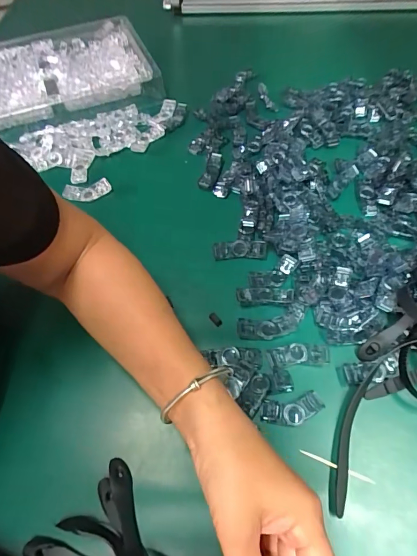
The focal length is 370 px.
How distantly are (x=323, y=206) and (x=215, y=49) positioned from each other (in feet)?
1.819

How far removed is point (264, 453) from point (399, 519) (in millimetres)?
158

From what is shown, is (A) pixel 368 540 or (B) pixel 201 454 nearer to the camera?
(B) pixel 201 454

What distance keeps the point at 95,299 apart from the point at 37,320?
5.59 inches

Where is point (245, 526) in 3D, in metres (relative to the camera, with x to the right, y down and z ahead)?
(0.021, 0.143, 0.211)

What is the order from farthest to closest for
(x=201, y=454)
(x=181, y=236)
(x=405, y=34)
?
(x=405, y=34)
(x=181, y=236)
(x=201, y=454)

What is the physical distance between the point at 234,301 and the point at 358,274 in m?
0.138

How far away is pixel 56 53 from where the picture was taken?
0.629 metres

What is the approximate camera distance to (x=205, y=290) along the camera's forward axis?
1.302 feet

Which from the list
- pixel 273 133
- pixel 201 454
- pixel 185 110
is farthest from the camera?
pixel 185 110

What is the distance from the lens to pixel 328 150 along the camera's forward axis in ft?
1.669

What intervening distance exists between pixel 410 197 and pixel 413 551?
1.160ft

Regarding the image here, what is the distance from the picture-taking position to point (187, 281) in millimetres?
408

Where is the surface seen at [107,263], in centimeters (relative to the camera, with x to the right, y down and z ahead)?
(-8.4, -1.2, 30.4)

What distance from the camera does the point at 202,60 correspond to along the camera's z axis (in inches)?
33.29

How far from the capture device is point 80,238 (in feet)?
0.978

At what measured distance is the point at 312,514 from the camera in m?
0.214

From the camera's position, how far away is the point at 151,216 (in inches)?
18.27

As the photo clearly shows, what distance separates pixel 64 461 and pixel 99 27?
69.6 cm

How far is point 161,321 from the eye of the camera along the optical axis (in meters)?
0.290

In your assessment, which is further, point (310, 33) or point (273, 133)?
point (310, 33)

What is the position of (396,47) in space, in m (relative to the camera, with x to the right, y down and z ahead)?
(0.394, -0.483, 0.771)

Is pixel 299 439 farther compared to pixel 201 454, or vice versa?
pixel 299 439
